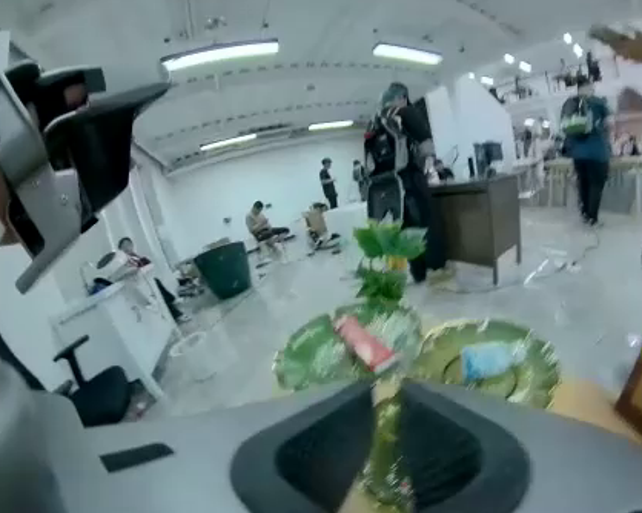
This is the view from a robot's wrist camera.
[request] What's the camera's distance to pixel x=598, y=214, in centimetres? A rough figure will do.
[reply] 154cm.
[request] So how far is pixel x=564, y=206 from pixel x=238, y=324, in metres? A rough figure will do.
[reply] 4.87m.
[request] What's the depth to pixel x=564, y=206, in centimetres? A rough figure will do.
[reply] 238cm.
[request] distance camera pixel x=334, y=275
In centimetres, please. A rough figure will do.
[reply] 276cm.
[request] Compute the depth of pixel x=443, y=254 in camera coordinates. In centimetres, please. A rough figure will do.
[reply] 170cm.
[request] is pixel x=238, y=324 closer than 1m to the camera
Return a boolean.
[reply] False
